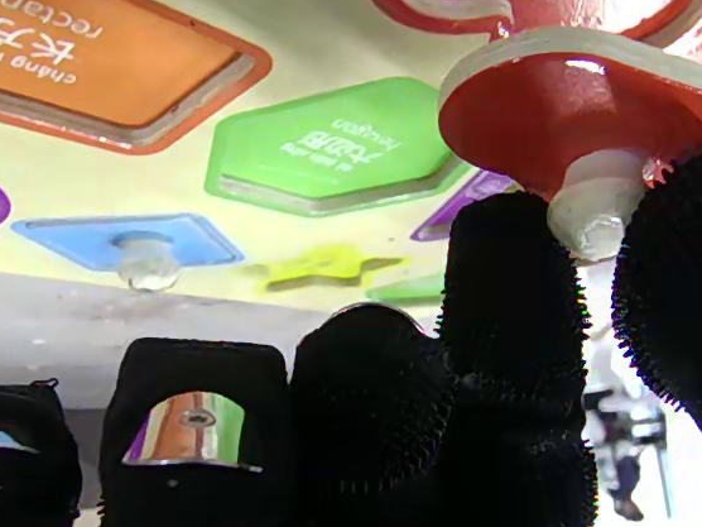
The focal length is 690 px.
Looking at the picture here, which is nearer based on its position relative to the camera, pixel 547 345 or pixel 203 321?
pixel 547 345

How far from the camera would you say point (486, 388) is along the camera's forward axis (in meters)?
0.092

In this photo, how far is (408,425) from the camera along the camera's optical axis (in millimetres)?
80

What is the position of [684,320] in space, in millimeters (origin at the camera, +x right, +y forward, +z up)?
(36, 76, -6)

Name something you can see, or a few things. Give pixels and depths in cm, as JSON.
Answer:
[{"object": "painted wooden puzzle board", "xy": [313, 14], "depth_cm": 9.2}]

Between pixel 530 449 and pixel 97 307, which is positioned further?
pixel 97 307

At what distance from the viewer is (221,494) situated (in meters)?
0.071

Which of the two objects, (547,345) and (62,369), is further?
(62,369)

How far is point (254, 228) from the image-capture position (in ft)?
0.536

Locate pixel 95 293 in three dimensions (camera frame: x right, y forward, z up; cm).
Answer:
(-8.1, 21.7, -1.0)

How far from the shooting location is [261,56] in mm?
99

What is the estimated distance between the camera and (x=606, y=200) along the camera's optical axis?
0.090 m

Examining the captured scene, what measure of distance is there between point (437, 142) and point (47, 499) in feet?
0.296

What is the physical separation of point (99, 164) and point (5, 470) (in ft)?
0.187

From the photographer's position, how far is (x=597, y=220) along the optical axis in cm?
9.1

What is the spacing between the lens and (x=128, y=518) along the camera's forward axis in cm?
7.0

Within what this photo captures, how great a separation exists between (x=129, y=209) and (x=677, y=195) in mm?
102

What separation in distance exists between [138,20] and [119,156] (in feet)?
0.112
